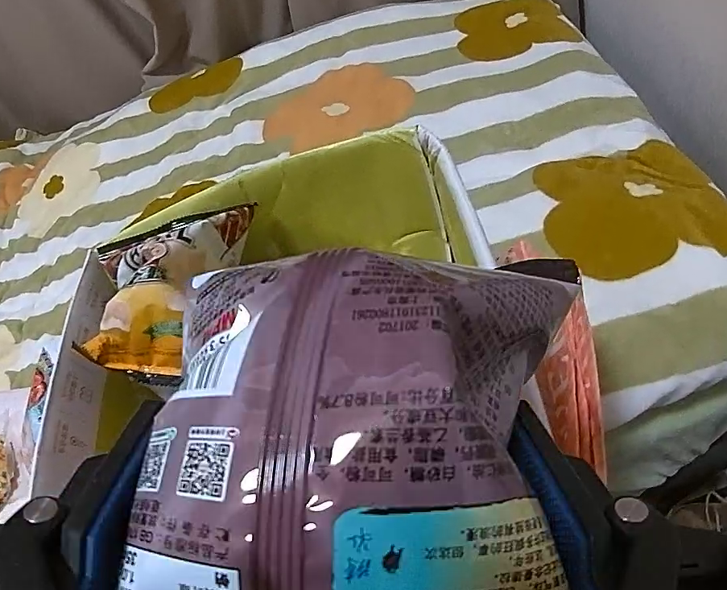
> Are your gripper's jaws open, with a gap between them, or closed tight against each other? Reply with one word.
Open
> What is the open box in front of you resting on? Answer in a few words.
A striped, flowery bedcover
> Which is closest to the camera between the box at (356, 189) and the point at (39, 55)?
the box at (356, 189)
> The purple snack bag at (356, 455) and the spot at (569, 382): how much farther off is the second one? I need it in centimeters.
19.5 cm
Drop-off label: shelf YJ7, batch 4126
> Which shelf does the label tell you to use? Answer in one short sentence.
The label says shelf YJ7.
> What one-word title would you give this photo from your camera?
Snacks
